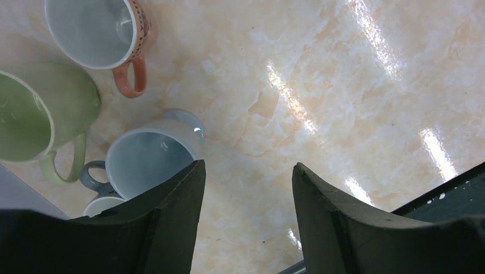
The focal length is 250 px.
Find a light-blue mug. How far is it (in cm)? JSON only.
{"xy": [151, 162], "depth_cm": 27.7}
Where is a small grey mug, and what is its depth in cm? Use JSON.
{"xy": [100, 202], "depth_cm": 24.6}
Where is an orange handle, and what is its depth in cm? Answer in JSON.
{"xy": [140, 77], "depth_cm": 25.0}
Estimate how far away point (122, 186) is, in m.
0.233
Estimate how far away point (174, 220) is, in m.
0.089
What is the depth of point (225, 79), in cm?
28.7
